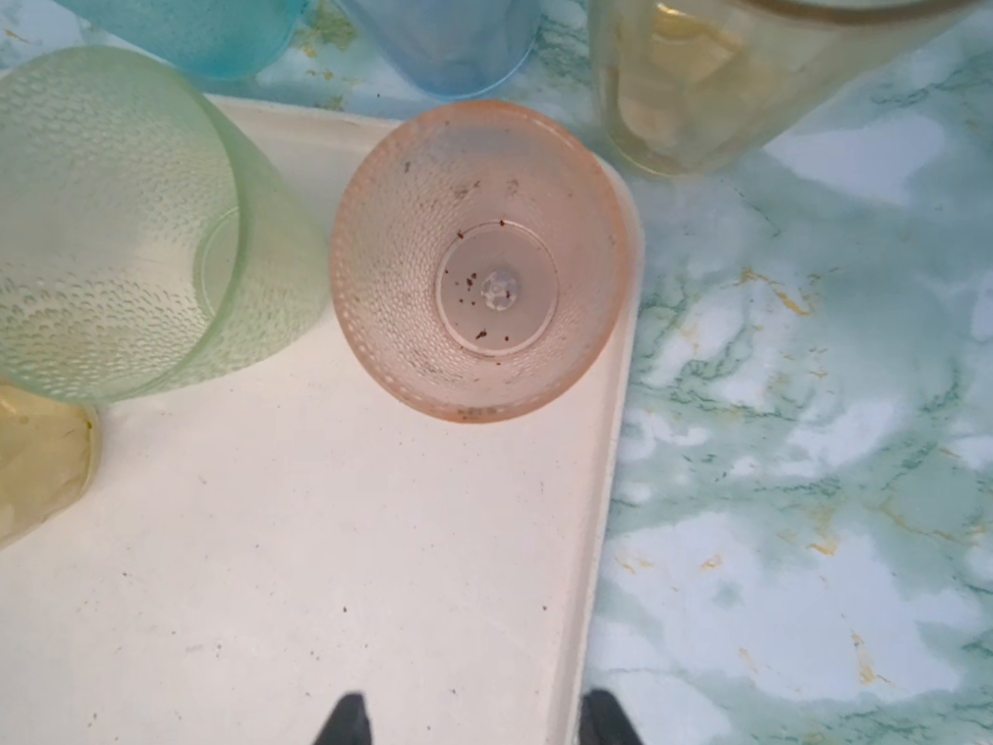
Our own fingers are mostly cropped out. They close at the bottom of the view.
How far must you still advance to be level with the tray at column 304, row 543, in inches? 5.1 in
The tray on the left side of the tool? Yes
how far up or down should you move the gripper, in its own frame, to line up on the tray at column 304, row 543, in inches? 3.3 in down
